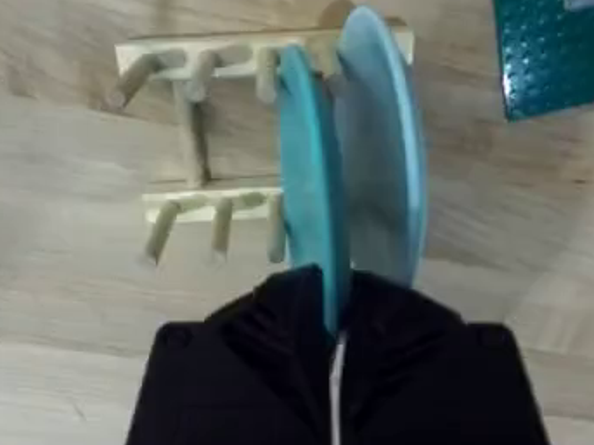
Question: How far is the pale blue plate located at (383, 134) away from the surface at (129, 142)? Answer in cm. Answer in JSON.
Answer: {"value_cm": 14.2}

Question: Work out whether the pale blue plate located at (383, 134) or the dish rack located at (193, 137) is the more distant one. Answer in JSON.
Answer: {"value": "dish rack"}

Question: The surface at (73, 288) vs the surface at (134, 49): is the first one nearer the camera? Answer in JSON.
Answer: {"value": false}

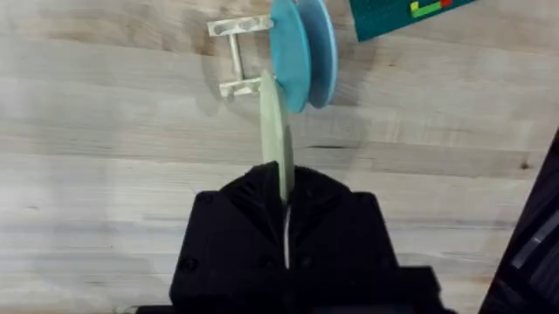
Question: How far is the pale blue plate located at (322, 47) away from the surface at (427, 176)? Answer in cm. Answer in JSON.
Answer: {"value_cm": 28.6}

Question: Work out whether the surface at (148, 69) or the pale blue plate located at (322, 47) is the more distant one. Answer in JSON.
Answer: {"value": "surface at (148, 69)"}

